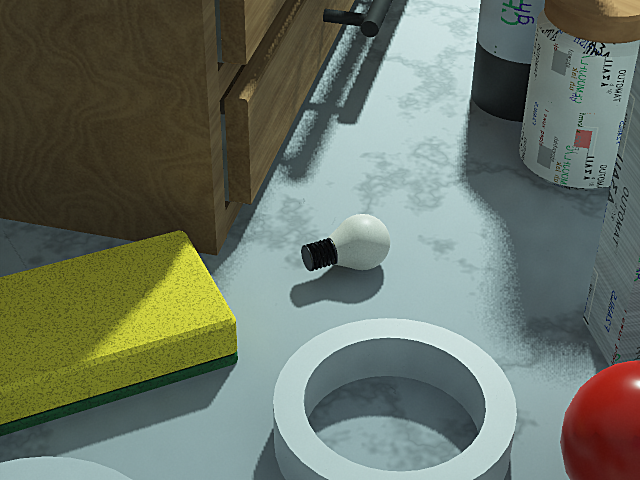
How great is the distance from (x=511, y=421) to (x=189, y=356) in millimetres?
145

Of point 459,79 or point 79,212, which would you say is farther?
point 459,79

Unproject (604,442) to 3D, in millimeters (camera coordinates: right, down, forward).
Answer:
(106, 76, 429)

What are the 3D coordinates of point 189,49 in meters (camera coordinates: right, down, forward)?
(-0.059, -0.086, 0.518)

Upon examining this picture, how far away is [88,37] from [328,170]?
17.4cm

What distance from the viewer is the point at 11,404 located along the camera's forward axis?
19.07 inches

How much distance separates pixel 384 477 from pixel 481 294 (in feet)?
0.487

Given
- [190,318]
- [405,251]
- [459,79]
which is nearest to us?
[190,318]

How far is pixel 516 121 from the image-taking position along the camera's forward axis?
27.28 inches

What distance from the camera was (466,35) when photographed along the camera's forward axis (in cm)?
77.6

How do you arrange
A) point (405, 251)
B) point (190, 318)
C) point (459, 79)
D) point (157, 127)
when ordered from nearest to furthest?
point (190, 318)
point (157, 127)
point (405, 251)
point (459, 79)

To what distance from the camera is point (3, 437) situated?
1.618 ft

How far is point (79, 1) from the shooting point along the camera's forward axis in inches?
20.35

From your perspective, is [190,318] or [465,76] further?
[465,76]

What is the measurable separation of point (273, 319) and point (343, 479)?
124 mm

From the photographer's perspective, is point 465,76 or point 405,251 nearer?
point 405,251

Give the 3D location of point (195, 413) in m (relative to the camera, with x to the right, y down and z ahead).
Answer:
(-0.055, 0.076, 0.505)

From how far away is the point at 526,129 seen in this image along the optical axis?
63.8cm

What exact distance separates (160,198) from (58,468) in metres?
0.170

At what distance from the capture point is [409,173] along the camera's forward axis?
649mm

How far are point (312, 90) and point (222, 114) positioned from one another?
16.0 centimetres

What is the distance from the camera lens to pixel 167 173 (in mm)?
565

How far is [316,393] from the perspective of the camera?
505mm
